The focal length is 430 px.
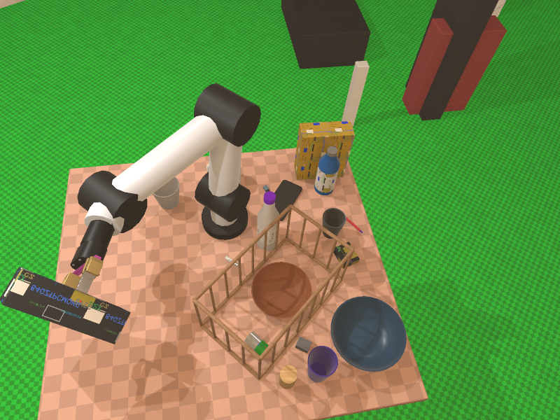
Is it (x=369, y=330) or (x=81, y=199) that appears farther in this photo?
(x=369, y=330)

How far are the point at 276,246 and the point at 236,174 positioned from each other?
25.4cm

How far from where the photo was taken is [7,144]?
250.8 centimetres

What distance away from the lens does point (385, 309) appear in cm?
111.0

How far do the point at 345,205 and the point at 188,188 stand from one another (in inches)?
19.60

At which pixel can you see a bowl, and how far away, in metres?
(281,290), 1.173 metres

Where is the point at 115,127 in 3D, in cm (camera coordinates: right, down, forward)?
(-100.8, -50.5, 262.8)

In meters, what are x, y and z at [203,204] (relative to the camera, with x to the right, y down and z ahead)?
(-0.211, -0.016, 1.175)

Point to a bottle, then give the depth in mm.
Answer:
(327,172), 1272 mm

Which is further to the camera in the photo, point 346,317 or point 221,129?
point 346,317

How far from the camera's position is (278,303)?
1.151 metres

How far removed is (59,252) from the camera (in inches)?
47.44

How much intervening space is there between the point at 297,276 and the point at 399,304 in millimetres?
1081

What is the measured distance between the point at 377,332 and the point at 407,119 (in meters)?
2.007

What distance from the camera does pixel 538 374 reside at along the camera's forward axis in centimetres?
192.7

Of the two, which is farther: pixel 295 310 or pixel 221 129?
pixel 295 310

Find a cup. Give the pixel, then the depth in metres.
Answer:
[333,220], 1.282 metres

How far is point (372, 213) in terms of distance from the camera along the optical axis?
2371 millimetres

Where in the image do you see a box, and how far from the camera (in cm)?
(64, 306), 79.9 cm

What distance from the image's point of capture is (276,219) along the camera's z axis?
109.1 cm

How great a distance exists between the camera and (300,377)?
1.051m
